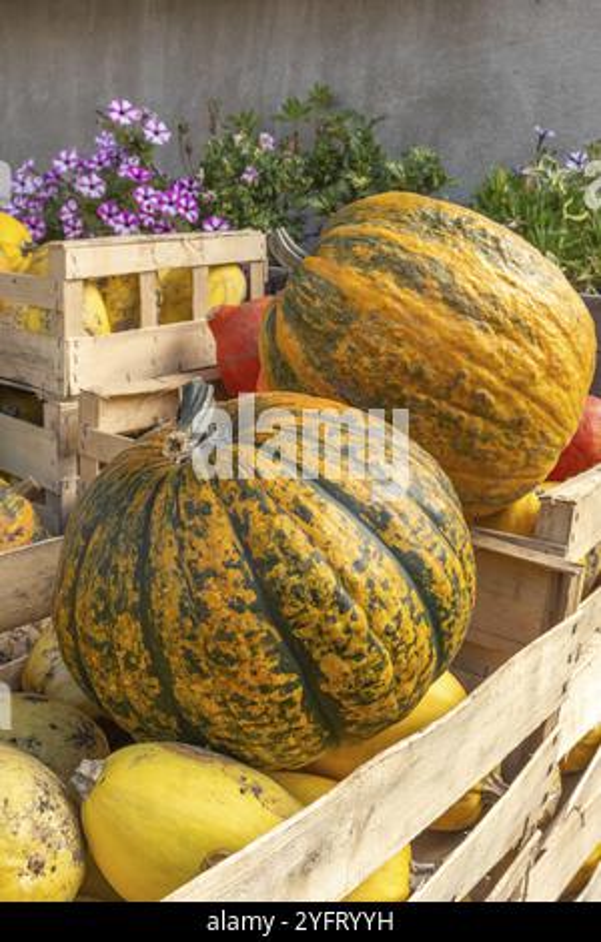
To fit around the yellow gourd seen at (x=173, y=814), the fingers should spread 0.4 feet.
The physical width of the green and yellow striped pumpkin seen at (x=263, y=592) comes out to 1.2 feet.
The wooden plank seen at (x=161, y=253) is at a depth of 7.6 feet.
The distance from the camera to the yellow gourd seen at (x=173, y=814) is 4.4 feet.
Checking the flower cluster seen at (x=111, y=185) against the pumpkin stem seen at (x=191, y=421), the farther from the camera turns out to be the flower cluster.
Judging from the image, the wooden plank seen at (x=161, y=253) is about 0.9 feet long.
